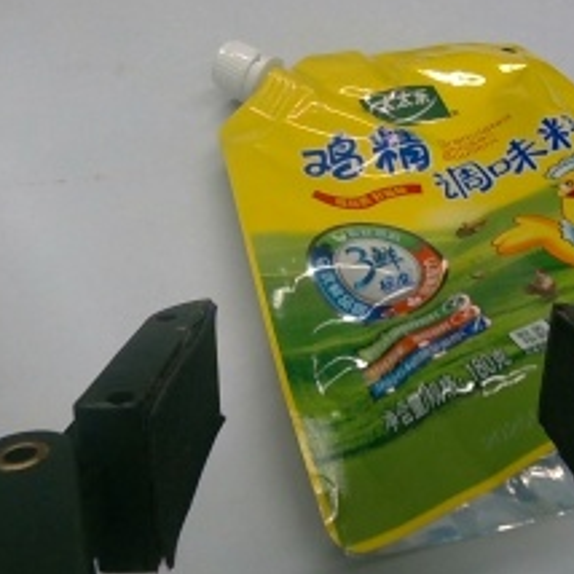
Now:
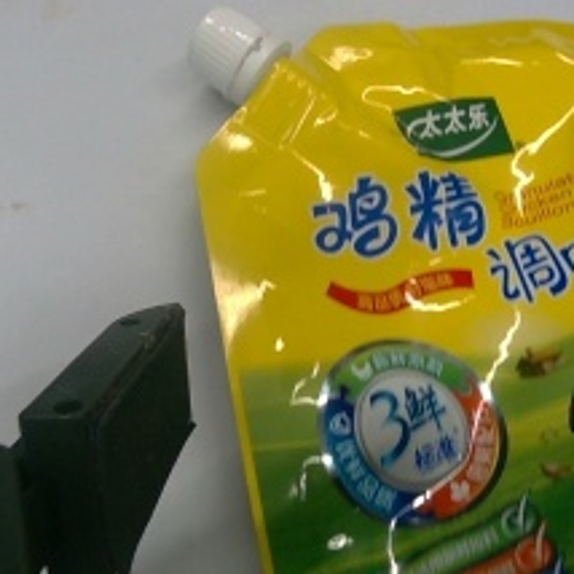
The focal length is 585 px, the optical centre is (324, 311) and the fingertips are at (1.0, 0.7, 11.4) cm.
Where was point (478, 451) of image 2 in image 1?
[427, 280]
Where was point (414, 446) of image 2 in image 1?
[379, 277]
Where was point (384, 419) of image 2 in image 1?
[356, 261]
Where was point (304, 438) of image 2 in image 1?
[297, 270]
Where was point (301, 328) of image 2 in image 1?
[294, 214]
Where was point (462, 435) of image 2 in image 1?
[415, 272]
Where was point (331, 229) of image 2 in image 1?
[315, 164]
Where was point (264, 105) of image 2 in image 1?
[264, 97]
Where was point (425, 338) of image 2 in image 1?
[387, 221]
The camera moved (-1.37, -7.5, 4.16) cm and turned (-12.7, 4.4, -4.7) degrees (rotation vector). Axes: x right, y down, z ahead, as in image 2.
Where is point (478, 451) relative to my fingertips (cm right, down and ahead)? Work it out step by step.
Same point in image 1: (427, 280)
Lens distortion: small
Corrected for the turn = (427, 280) rotated by (12.7, -4.4, 4.7) degrees = (392, 154)
Parallax in y = 154 − 451 = -297 px
Pixels from centre = 154 − 311 = -157 px
Depth = (focal length × move down − pixels from centre × move ahead) ÷ parallax = (585 × (-7.5) − (-157) × 4.16) ÷ (-297) = (-4387.5 − (-653.12)) ÷ (-297) = -3734.38 ÷ (-297) = 12.6 cm
Right of the camera = (x − centre x) × depth ÷ focal length = (478 − 324) × 12.6 ÷ 585 = 3.3 cm
Down from the camera = (y − centre y) × depth ÷ focal length = (451 − 311) × 12.6 ÷ 585 = 3.0 cm
Offset = (right, down, depth) − fingertips = (3.3, 3.0, 12.6) − (1.0, 0.7, 11.4) = (2.3, 2.3, 1.2) cm
Between the fingers? no
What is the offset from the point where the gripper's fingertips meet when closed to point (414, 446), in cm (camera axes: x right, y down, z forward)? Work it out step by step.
Same point in image 1: (379, 277)
Lens distortion: small
Corrected for the turn = (379, 277) rotated by (12.7, -4.4, 4.7) degrees = (343, 147)
Parallax in y = 147 − 446 = -299 px
Pixels from centre = 147 − 311 = -164 px
Depth = (focal length × move down − pixels from centre × move ahead) ÷ parallax = (585 × (-7.5) − (-164) × 4.16) ÷ (-299) = (-4387.5 − (-682.24)) ÷ (-299) = -3705.26 ÷ (-299) = 12.4 cm
Right of the camera = (x − centre x) × depth ÷ focal length = (414 − 324) × 12.4 ÷ 585 = 1.9 cm
Down from the camera = (y − centre y) × depth ÷ focal length = (446 − 311) × 12.4 ÷ 585 = 2.9 cm
Offset = (right, down, depth) − fingertips = (1.9, 2.9, 12.4) − (1.0, 0.7, 11.4) = (0.9, 2.2, 1.0) cm
Between the fingers? no
